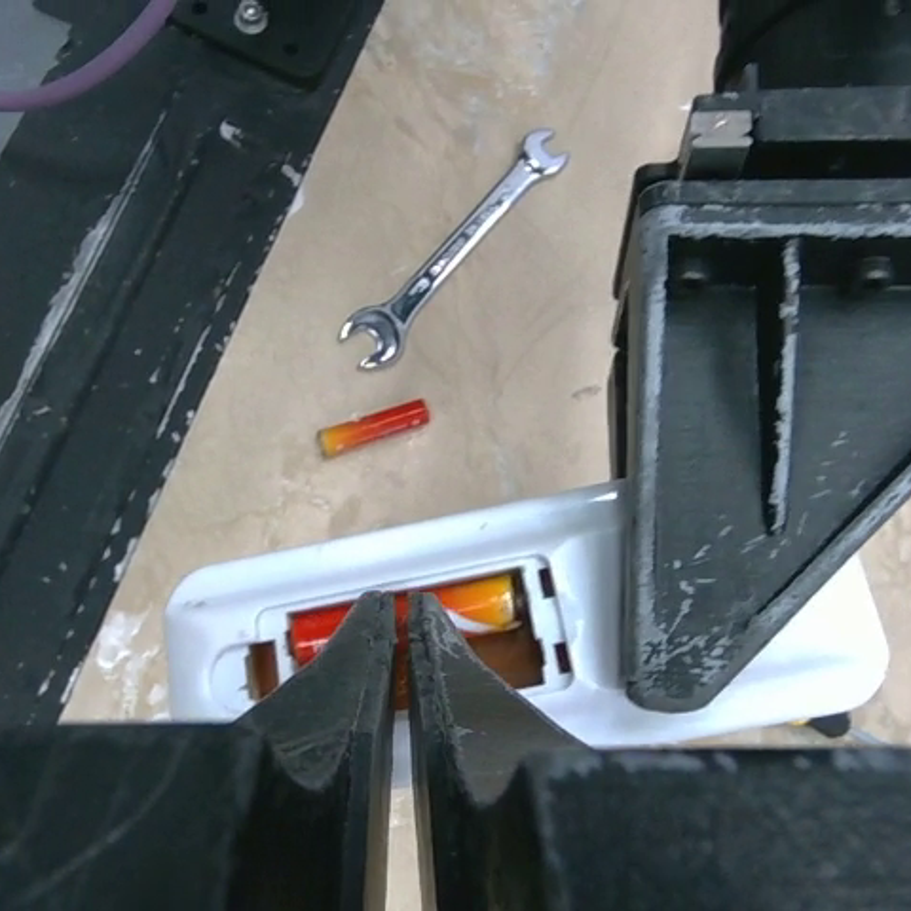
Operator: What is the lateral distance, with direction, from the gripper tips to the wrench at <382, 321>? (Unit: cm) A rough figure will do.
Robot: left 1 cm
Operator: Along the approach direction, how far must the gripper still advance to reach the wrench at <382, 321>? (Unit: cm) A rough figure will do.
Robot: 18 cm
